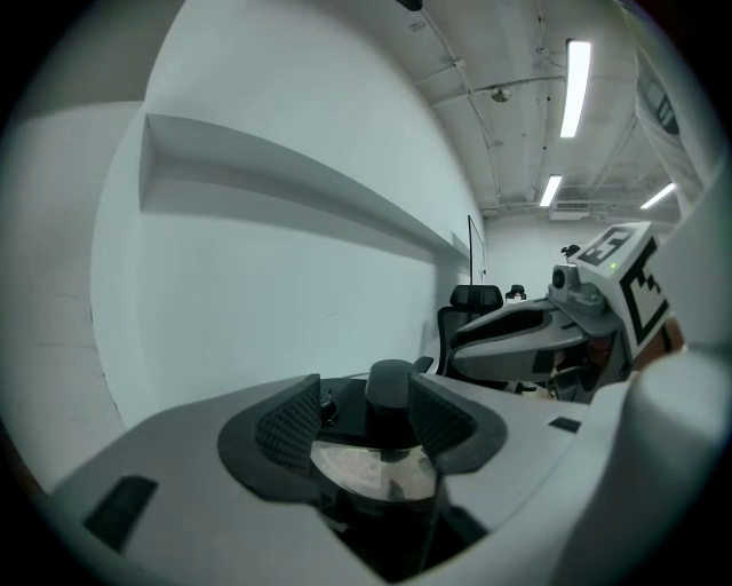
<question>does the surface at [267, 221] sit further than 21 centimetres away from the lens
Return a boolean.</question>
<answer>true</answer>
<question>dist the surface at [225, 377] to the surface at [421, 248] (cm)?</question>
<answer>About 128.0 centimetres apart.</answer>
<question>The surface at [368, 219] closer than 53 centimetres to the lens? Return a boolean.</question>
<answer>false</answer>
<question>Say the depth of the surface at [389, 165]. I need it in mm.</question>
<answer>Approximately 625 millimetres.</answer>
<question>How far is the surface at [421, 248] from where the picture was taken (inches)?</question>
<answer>It's about 47.7 inches away.</answer>
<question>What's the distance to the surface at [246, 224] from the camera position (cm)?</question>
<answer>Roughly 40.5 centimetres from the viewpoint.</answer>
